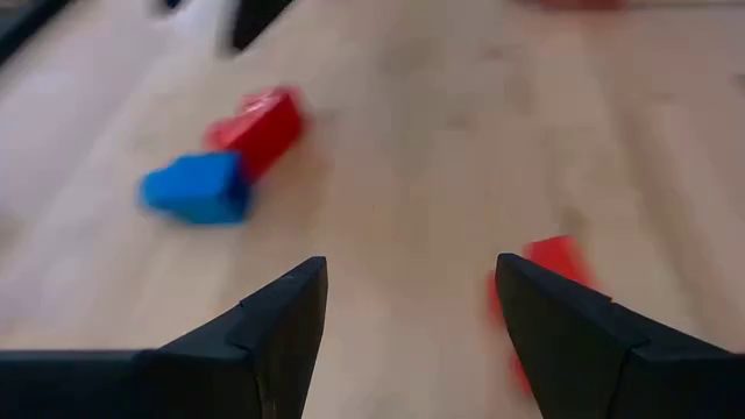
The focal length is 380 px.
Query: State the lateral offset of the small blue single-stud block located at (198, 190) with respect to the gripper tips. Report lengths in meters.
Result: It comes to 0.109 m to the left.
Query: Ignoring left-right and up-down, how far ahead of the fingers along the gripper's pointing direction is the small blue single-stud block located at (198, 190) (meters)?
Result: Around 0.105 m forward.
